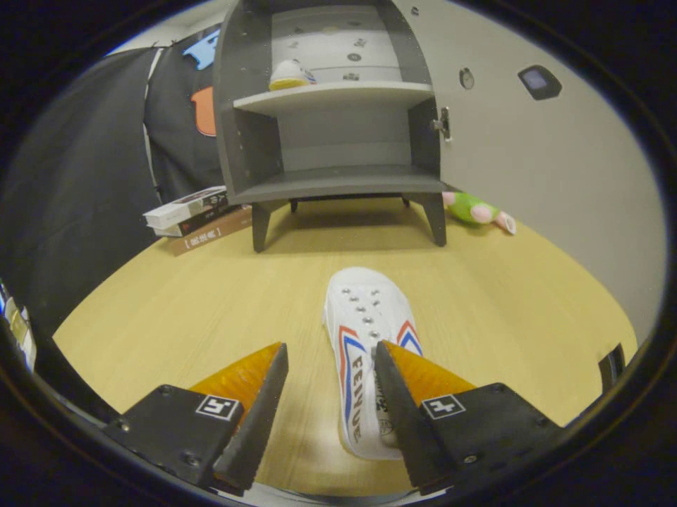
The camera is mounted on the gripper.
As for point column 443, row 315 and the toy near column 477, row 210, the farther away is the toy near column 477, row 210.
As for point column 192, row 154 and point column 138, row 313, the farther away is point column 192, row 154.
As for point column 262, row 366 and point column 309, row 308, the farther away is point column 309, row 308.
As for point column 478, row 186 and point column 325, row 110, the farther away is point column 325, row 110.
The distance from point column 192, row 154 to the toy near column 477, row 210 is 0.912m.
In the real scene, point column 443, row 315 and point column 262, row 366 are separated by 0.190m, point to point.
